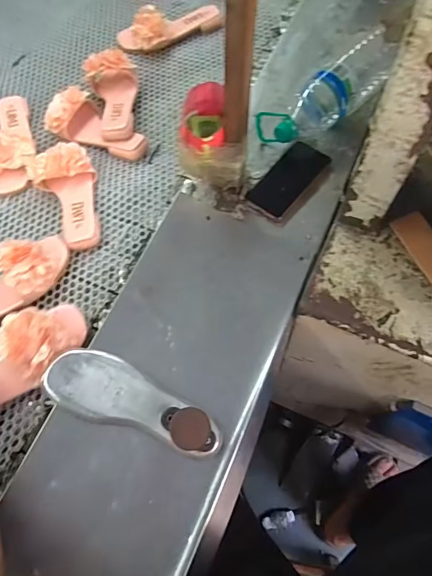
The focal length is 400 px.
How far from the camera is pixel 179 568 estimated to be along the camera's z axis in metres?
0.472

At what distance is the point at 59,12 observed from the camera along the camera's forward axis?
97.5 centimetres

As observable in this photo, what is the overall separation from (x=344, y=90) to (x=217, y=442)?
0.615 m

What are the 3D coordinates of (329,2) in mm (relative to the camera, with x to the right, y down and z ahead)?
(258, -647, 915)

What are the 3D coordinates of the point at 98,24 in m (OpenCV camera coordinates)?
(-0.281, -0.630, 0.964)

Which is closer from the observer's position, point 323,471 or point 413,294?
point 413,294

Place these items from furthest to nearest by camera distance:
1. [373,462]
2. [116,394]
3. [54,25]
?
[373,462]
[54,25]
[116,394]

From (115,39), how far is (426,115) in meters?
0.770

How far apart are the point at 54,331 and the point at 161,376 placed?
162 mm

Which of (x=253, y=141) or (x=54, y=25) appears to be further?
(x=54, y=25)

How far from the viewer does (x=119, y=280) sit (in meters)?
0.664

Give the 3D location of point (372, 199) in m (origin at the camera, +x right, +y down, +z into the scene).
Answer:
(0.224, -0.126, 0.578)

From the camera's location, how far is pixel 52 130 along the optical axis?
77.1 cm

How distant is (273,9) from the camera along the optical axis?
36.98 inches

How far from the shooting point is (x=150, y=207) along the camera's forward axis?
72.2 centimetres

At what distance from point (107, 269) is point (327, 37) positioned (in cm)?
68.3

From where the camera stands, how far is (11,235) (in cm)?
72.0

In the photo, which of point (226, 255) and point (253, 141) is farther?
point (253, 141)

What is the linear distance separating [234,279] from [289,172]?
23.1 cm

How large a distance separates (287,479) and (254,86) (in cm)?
102.1

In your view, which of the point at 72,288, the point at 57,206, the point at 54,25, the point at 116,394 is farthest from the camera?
the point at 54,25

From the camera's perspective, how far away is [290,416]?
46.07 inches

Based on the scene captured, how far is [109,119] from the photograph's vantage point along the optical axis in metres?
0.758
